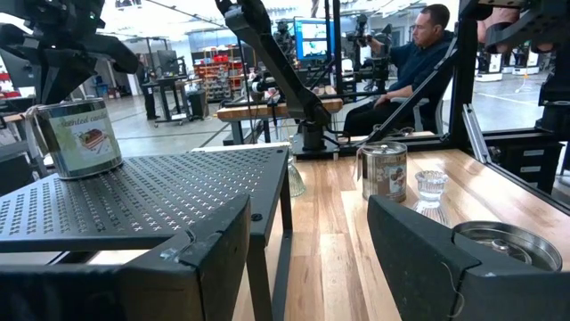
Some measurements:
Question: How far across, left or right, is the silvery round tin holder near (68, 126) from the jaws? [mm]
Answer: left by 270

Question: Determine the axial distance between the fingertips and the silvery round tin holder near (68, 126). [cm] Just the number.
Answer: 23.5

